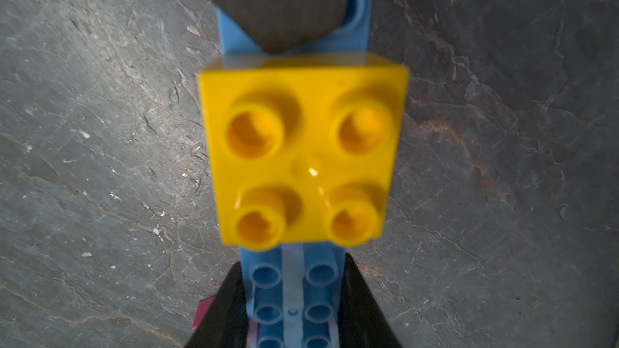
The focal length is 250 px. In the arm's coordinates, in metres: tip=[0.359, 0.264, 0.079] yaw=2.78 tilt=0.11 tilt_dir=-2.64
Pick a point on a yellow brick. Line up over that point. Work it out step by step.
Yellow brick: pixel (302, 153)
Spot straight below the gripper: (288, 281)
Gap right in the picture ≈ 0.000 m
Gap up in the picture ≈ 0.064 m
Picture right, in the arm's axes = (cos(yaw), sin(yaw)) = (cos(2.78), sin(2.78)) = (-0.935, 0.354)
Picture up, in the arm's axes = (-sin(yaw), cos(yaw)) = (-0.354, -0.935)
Move = gap right × picture right + gap up × picture up = 0.000 × (-0.935, 0.354) + 0.064 × (-0.354, -0.935) = (-0.023, -0.060) m
Goal = tip + move = (0.359, 0.264) + (-0.023, -0.060) = (0.336, 0.204) m
Length of the move = √((-0.023)² + (-0.060)²) = 0.064 m
Lined up to begin with (within 0.02 m)? 0.064 ≥ 0.02, so no
